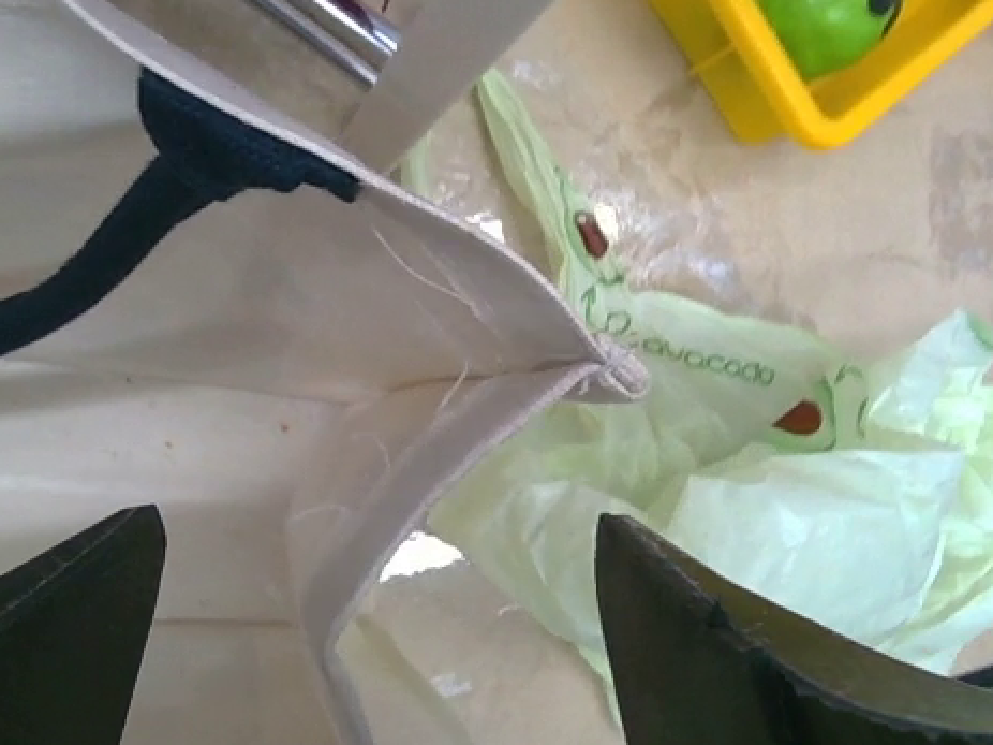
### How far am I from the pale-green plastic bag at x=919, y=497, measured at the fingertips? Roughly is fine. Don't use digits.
one hundred ninety-eight millimetres

